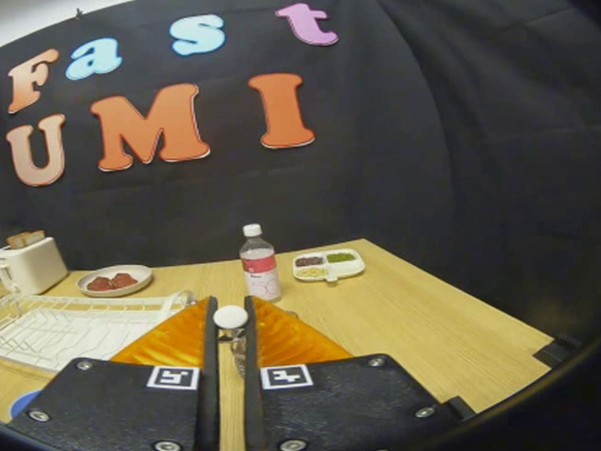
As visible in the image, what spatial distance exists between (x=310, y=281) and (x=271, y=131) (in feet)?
1.47

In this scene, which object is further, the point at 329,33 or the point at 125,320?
the point at 329,33

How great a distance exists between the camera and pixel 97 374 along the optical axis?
2.41 inches

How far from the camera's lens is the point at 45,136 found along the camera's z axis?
61.6 cm

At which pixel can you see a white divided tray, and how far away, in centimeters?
(328,264), 68.6 centimeters

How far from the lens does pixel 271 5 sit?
669mm

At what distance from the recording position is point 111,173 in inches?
27.15

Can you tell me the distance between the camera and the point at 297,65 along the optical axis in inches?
28.85

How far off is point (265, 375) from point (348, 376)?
23 mm

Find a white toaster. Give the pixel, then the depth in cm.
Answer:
(28, 264), 47.8 cm

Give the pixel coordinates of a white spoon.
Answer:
[231,318]

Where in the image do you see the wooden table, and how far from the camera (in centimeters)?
[416,330], 41.2 centimeters

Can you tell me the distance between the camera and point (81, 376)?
2.27 inches

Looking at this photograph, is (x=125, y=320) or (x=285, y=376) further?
(x=125, y=320)

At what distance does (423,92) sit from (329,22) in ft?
1.25

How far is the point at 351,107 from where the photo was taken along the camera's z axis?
79.3 centimetres

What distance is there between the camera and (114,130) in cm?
66.1

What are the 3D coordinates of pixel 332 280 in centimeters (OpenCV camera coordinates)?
(7.0, 12.8, 61.2)

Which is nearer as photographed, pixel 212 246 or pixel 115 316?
pixel 115 316

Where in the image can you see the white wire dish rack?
(57, 327)

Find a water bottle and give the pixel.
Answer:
(260, 264)

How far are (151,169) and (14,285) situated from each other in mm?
509

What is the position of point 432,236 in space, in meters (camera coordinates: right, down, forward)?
(0.442, 0.049, 0.940)
